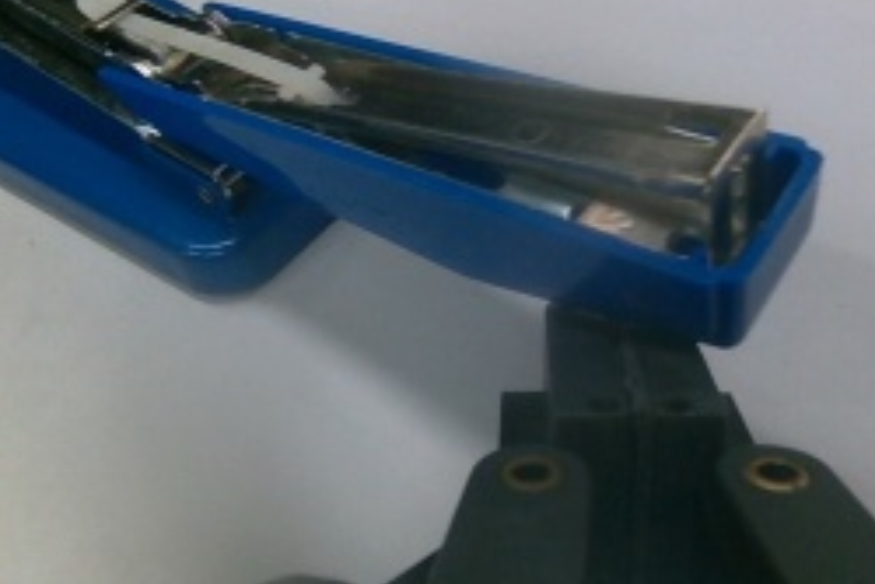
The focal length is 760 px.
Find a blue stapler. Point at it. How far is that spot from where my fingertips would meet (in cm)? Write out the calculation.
Where the fingertips would meet: at (598, 347), depth ≈ 11.2 cm
Blue stapler: at (215, 127), depth ≈ 11.8 cm
Ahead = object depth - fingertip depth = 11.8 - 11.2 = 0.6 cm
Right of the fingertips ≈ -5.9 cm
Down from the fingertips ≈ -3.4 cm
Straight-line distance = √(ahead² + right² + down²) = √(0.6² + (-5.9)² + (-3.4)²) = 6.8 cm
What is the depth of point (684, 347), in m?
0.086
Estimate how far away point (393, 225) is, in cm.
11.1
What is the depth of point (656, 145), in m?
0.079
